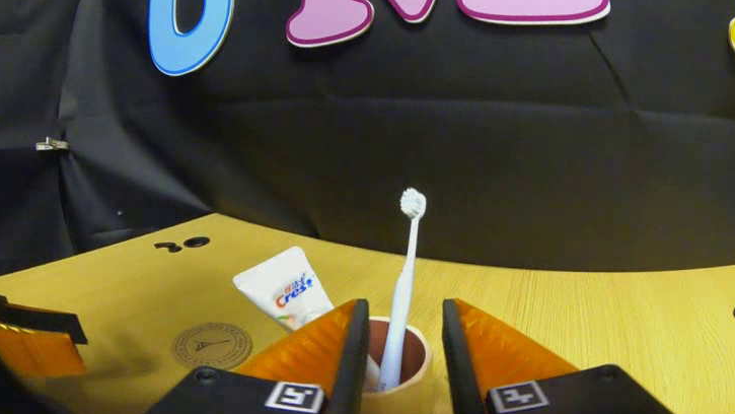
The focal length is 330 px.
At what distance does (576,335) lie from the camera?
8.84 inches

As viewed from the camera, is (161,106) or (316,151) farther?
(161,106)

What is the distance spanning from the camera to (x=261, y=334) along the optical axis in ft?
0.946

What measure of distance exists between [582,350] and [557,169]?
20.0 cm

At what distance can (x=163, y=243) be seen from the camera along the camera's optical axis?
1.694ft

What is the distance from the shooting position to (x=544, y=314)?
0.876 feet

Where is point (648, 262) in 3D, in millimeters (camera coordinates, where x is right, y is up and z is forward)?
(326, -93, 276)

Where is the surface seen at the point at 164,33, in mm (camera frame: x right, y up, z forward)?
(-388, 330, 427)

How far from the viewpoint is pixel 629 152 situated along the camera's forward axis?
0.769 feet

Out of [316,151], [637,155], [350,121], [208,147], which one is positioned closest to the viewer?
[637,155]

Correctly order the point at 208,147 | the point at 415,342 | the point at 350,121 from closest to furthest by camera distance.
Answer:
1. the point at 415,342
2. the point at 350,121
3. the point at 208,147

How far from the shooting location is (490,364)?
9.3cm

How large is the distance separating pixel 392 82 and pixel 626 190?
0.279 metres

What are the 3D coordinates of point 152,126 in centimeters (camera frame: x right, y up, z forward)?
(-49.7, 18.1, 60.1)

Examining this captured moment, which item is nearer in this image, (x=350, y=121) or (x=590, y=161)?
(x=590, y=161)

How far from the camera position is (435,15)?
0.256 m

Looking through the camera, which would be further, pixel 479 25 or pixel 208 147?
pixel 208 147

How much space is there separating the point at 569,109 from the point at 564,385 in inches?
10.79

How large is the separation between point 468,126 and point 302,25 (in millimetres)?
235

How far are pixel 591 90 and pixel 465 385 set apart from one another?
0.287m

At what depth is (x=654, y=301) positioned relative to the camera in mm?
220

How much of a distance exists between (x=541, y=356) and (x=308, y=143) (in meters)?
0.384

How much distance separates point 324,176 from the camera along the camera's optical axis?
0.434m
